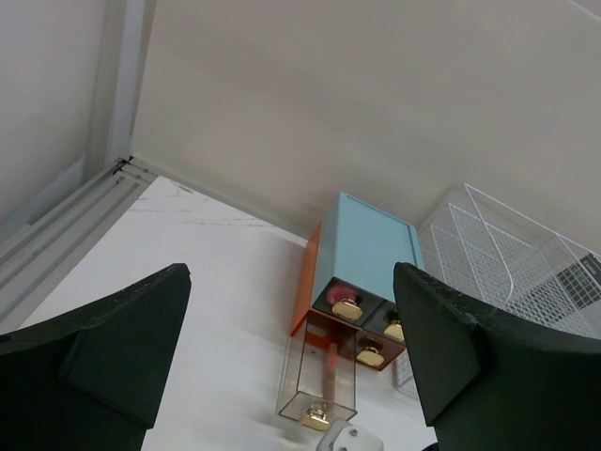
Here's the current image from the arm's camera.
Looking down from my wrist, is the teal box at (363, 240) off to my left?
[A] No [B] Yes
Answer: [A]
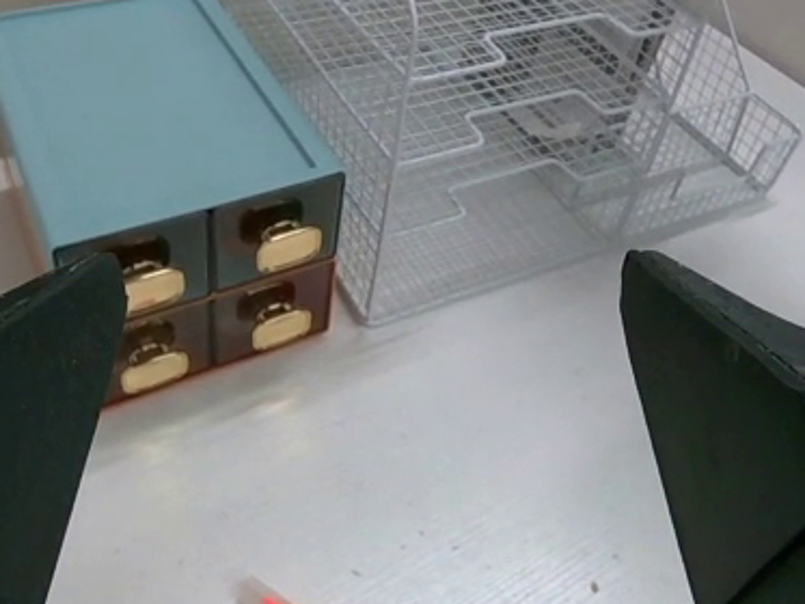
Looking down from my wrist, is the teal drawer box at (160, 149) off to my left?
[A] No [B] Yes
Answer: [B]
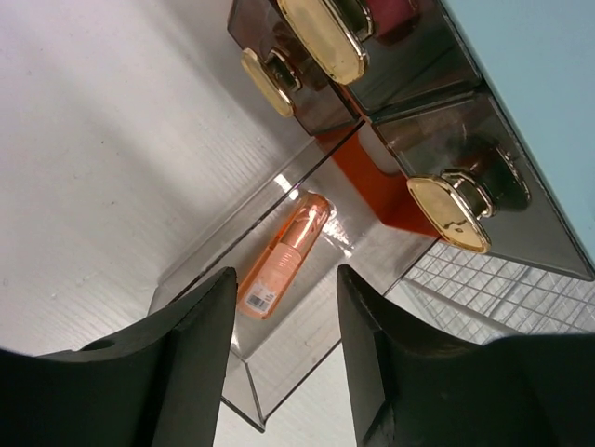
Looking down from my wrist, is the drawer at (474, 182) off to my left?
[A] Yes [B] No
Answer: [B]
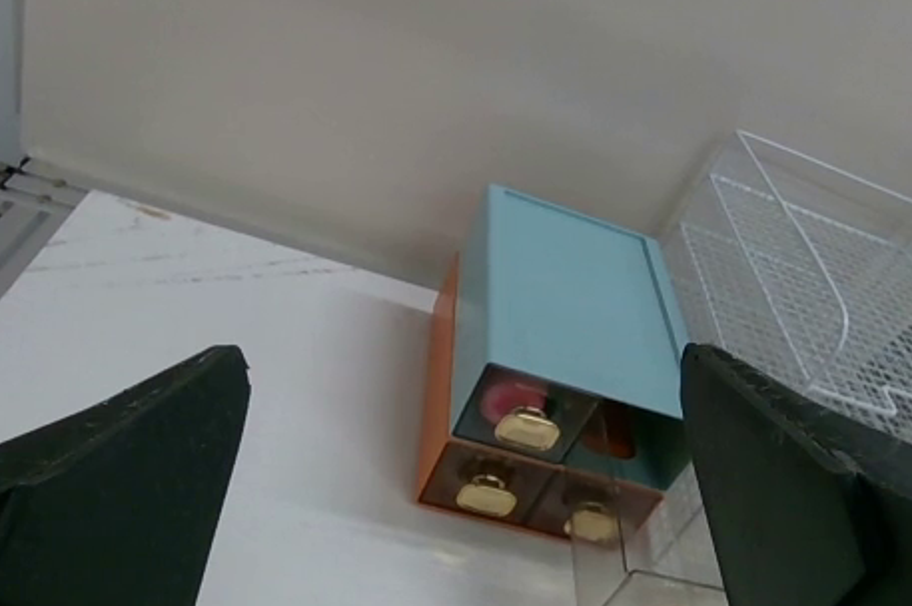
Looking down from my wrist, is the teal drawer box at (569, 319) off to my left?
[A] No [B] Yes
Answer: [A]
